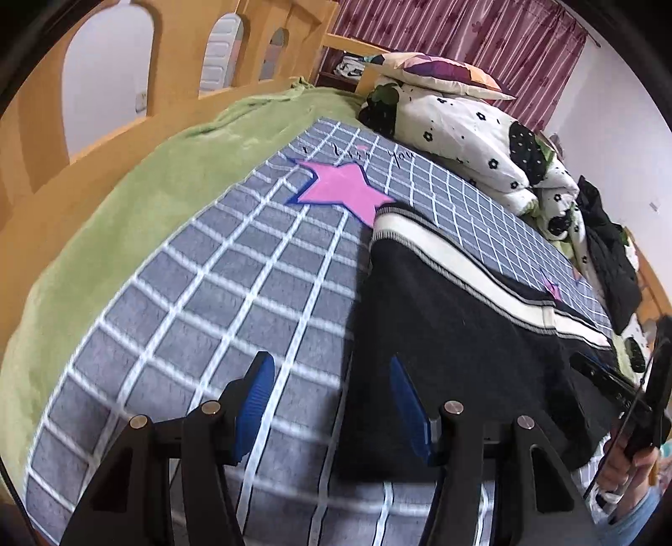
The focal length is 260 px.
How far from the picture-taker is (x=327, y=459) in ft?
0.412

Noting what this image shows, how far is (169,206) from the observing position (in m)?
0.204

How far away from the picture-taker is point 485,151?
1.480 feet

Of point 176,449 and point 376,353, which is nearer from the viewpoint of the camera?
point 176,449

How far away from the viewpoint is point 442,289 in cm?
21.1

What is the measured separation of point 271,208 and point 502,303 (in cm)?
26.4

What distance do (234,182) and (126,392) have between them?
23.8cm

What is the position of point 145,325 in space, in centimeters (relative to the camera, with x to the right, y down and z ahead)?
(-11.8, 2.2, 13.1)

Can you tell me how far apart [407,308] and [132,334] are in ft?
0.620

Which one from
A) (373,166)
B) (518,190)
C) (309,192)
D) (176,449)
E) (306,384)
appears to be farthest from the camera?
(518,190)

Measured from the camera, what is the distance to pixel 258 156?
0.309 metres

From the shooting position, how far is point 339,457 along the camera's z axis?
0.126 m

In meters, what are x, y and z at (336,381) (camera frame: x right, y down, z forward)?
(0.003, 0.060, 0.162)

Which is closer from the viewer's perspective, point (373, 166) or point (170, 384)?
point (170, 384)

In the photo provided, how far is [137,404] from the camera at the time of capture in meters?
0.103

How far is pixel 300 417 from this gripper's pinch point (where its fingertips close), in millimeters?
44

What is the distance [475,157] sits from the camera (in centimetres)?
47.1

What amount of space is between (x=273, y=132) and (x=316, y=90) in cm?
51.1

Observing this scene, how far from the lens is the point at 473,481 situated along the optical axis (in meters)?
0.043

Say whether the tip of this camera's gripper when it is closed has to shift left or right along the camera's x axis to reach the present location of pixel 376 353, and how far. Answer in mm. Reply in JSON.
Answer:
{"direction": "right", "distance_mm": 28}

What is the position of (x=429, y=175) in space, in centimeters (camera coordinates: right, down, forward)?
(19.7, -23.5, 46.1)

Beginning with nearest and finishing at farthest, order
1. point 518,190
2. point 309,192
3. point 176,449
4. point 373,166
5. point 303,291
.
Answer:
point 176,449
point 303,291
point 309,192
point 373,166
point 518,190

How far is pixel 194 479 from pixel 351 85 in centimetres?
182.4

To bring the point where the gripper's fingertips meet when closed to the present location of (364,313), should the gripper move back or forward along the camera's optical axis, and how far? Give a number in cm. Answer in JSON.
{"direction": "forward", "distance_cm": 5.3}

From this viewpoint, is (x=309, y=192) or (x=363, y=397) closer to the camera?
(x=363, y=397)

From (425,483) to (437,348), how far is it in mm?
98

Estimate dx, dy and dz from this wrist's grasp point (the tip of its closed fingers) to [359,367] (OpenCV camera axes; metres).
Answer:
(0.017, 0.013, 0.024)
